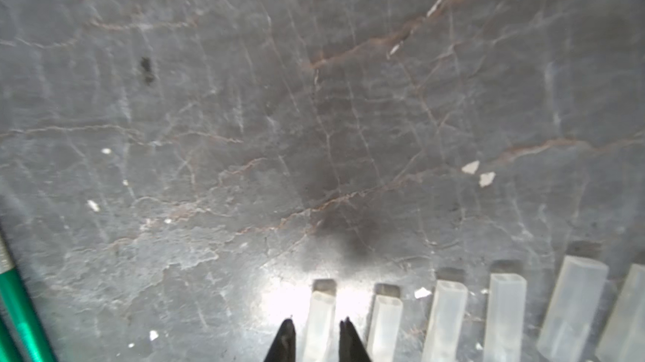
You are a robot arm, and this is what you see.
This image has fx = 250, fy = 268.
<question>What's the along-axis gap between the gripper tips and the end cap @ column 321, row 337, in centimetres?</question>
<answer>1.5</answer>
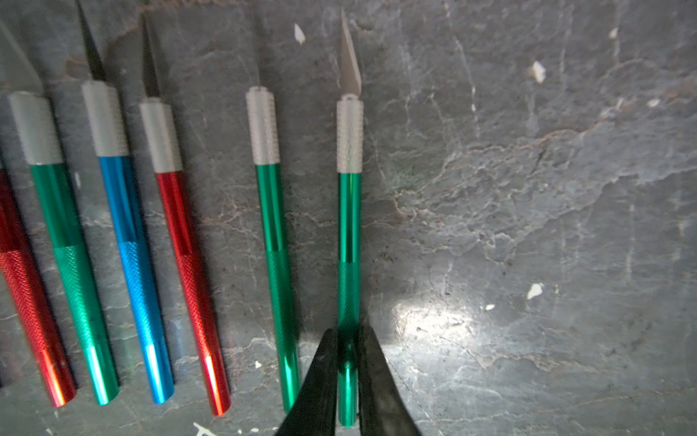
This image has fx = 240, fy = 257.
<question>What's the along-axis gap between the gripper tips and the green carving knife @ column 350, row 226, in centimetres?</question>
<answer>0.7</answer>
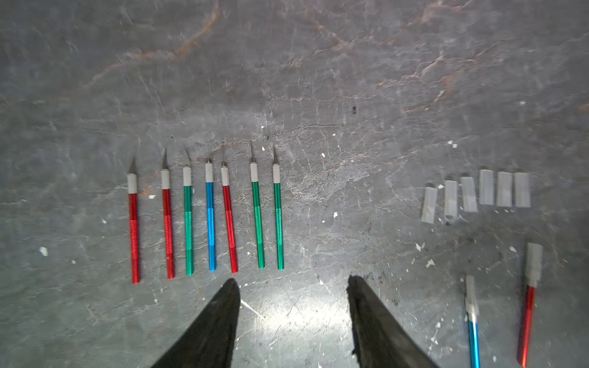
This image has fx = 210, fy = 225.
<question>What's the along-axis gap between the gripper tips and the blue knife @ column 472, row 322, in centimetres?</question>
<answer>8.7</answer>
